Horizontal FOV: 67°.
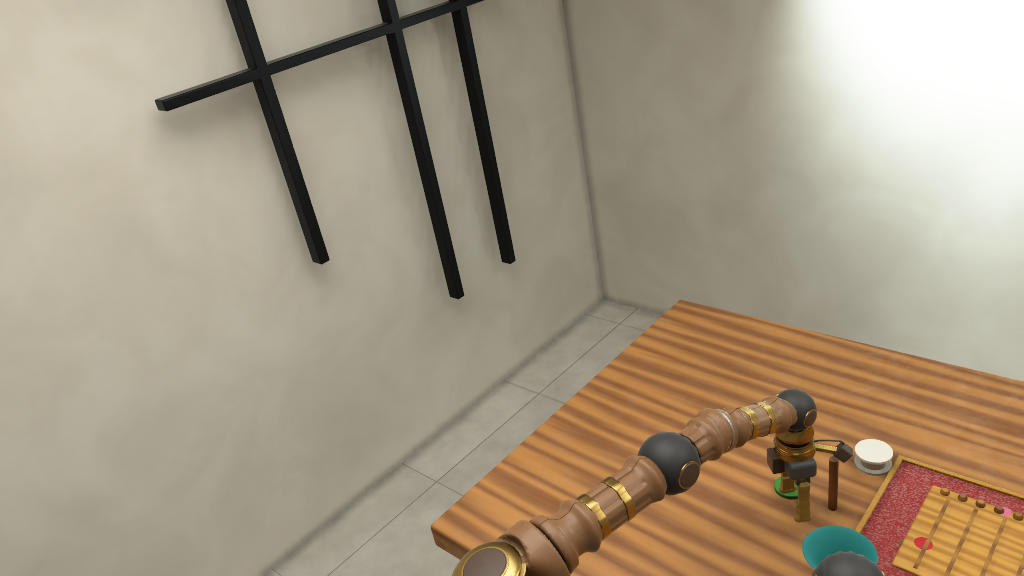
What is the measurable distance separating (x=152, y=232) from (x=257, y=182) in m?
0.340

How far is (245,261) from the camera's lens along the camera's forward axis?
7.653 ft

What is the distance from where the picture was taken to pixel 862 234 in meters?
2.774

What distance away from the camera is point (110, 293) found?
2057 millimetres

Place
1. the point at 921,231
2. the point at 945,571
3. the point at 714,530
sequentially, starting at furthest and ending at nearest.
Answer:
1. the point at 921,231
2. the point at 714,530
3. the point at 945,571

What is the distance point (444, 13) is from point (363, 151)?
533 mm

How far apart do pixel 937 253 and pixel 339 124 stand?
2.039 metres

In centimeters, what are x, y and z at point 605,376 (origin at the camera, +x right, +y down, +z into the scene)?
(23.4, 22.1, 194.0)

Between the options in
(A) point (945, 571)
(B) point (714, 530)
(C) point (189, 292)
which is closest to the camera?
(A) point (945, 571)

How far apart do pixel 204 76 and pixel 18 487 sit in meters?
1.176

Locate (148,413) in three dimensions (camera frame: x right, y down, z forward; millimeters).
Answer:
(-1031, 356, 2202)

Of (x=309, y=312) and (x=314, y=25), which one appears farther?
(x=309, y=312)

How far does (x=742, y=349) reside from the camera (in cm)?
193.9

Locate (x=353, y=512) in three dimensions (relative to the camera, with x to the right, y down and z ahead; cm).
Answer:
(-57.3, 81.2, 280.8)

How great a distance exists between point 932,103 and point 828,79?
331 millimetres

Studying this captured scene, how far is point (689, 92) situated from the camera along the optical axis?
296.6cm

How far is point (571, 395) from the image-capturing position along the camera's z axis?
10.461 feet

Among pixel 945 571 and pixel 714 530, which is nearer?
pixel 945 571

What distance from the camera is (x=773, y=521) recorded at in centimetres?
145.1

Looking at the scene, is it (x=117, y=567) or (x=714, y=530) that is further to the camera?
(x=117, y=567)

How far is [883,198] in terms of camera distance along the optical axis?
2.662 meters

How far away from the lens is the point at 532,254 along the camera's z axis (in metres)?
3.341

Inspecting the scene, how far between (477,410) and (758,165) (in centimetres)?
147.2
